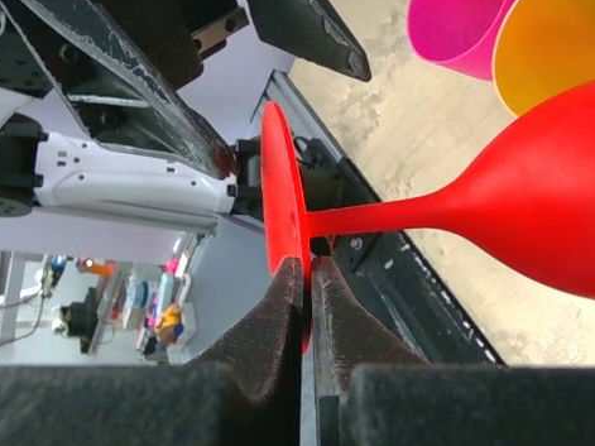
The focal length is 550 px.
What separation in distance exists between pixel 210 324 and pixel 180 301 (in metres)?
0.109

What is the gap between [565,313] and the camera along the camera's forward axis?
41.3cm

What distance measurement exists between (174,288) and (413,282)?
0.602 m

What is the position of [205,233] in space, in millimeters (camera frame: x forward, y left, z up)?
(991, 165, -18)

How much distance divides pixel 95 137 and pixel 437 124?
40.4 cm

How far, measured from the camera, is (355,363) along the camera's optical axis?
0.077 metres

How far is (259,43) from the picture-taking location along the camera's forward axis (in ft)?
2.743

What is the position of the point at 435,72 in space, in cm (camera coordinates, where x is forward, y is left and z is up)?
(56.6, -14.4, 15.7)

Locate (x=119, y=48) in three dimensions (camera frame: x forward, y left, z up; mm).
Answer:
(180, 58, 57)

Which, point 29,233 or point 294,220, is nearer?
point 294,220

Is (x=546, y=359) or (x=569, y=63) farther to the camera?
(x=546, y=359)

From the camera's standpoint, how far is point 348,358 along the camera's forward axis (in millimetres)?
78

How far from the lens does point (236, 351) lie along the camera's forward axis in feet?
0.270

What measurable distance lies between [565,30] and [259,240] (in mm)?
591

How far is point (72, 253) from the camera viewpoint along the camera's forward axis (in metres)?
1.107

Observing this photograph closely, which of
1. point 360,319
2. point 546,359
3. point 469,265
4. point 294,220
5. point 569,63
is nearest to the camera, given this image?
point 360,319

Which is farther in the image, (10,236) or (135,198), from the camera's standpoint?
(10,236)

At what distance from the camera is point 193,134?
17.8cm

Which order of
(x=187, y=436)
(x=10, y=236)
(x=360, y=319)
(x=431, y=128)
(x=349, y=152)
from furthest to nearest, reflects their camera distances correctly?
(x=10, y=236), (x=349, y=152), (x=431, y=128), (x=360, y=319), (x=187, y=436)

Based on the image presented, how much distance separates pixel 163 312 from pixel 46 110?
41.0 cm

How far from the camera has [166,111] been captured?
18.0 centimetres

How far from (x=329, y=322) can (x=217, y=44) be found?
20.3 cm

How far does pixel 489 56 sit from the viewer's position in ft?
1.019
